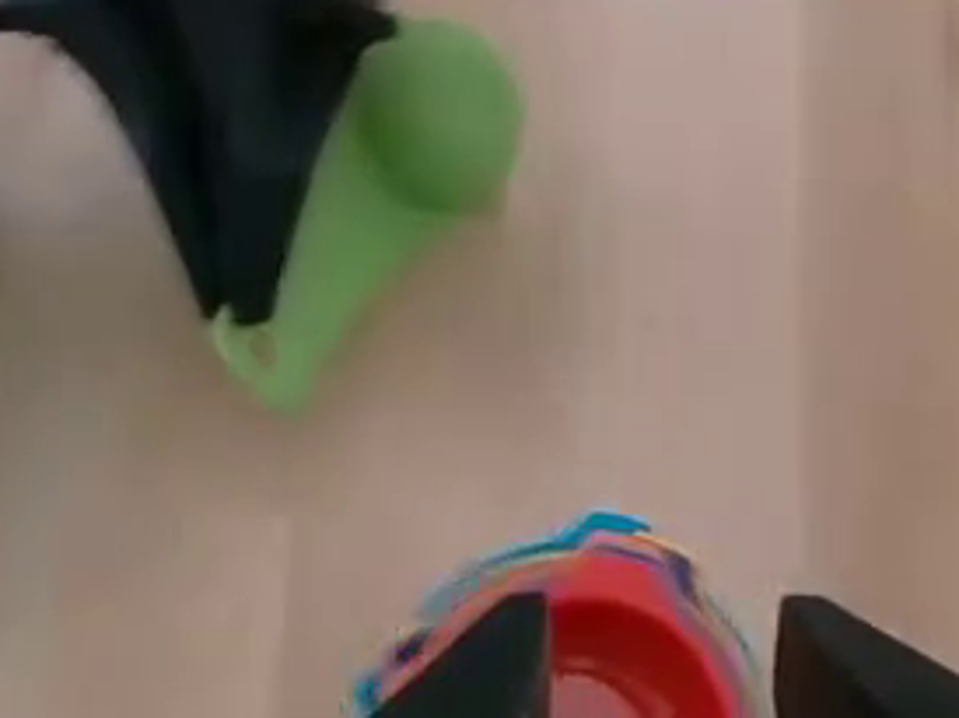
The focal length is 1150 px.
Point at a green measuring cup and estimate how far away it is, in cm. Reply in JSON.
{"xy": [362, 218], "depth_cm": 32.2}
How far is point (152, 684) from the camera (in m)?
0.289
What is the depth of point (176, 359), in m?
0.320
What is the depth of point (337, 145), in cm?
30.5
